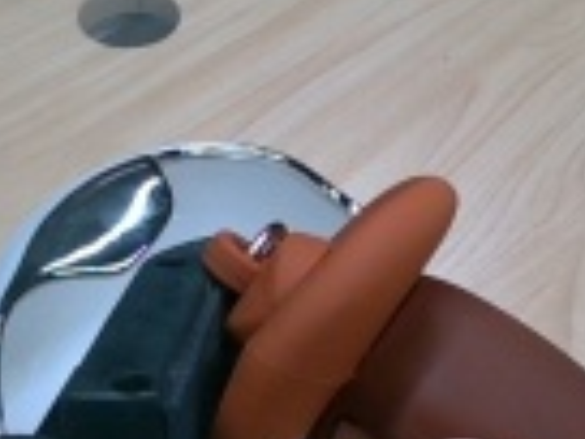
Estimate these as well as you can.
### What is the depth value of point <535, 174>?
approx. 416 mm

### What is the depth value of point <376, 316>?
approx. 85 mm

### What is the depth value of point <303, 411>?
approx. 83 mm

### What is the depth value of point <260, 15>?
approx. 473 mm

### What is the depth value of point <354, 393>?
approx. 89 mm

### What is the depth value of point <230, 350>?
approx. 94 mm

